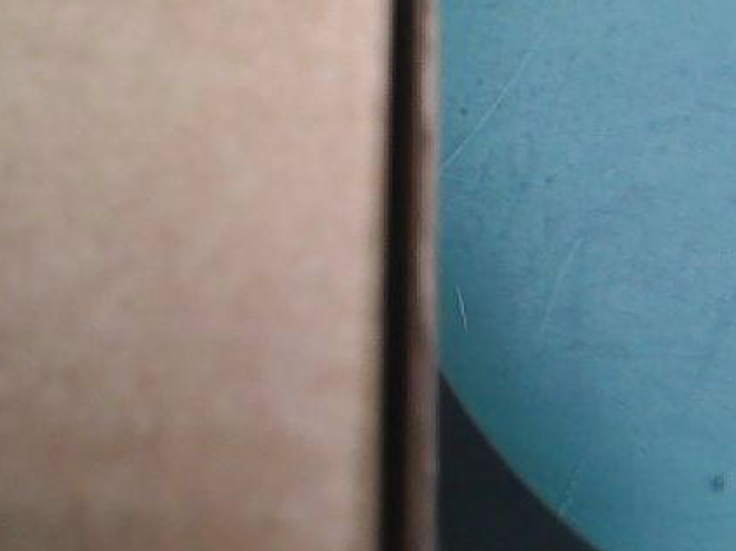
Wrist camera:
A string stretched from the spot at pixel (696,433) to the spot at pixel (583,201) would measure 6.2 cm.
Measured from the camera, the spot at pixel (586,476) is 21.8 cm away.
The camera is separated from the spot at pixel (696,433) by 21.6 cm.
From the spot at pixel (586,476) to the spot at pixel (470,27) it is 12.0 cm.
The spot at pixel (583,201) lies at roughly 22.4 cm from the camera.
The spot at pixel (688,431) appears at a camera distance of 21.6 cm.
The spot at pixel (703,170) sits 22.0 cm from the camera.
